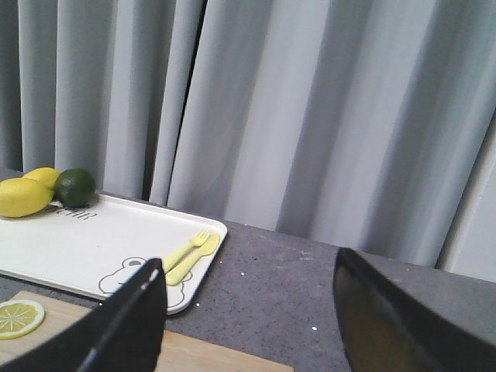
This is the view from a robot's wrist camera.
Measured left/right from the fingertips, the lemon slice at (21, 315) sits 24.2 cm to the left.
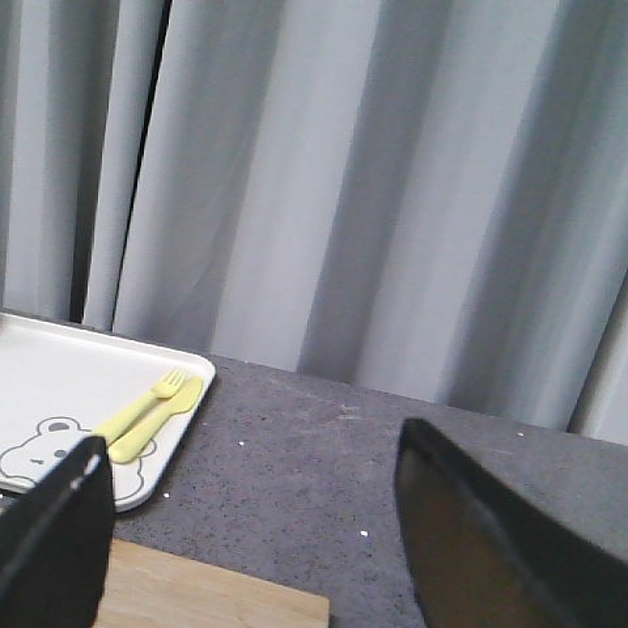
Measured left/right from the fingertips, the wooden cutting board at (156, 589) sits 5.9 cm to the left.
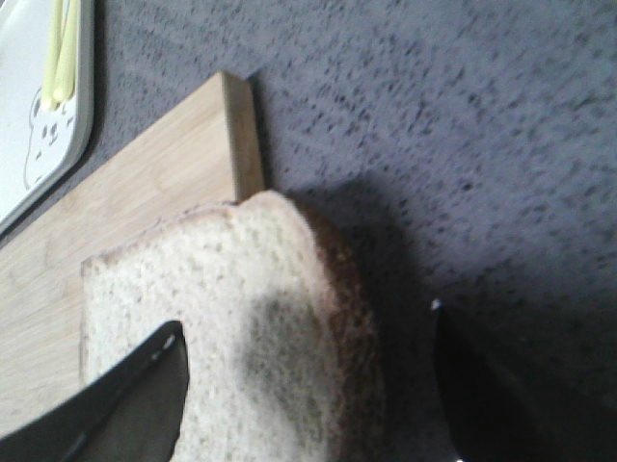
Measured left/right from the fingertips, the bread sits 1.7 cm to the left.
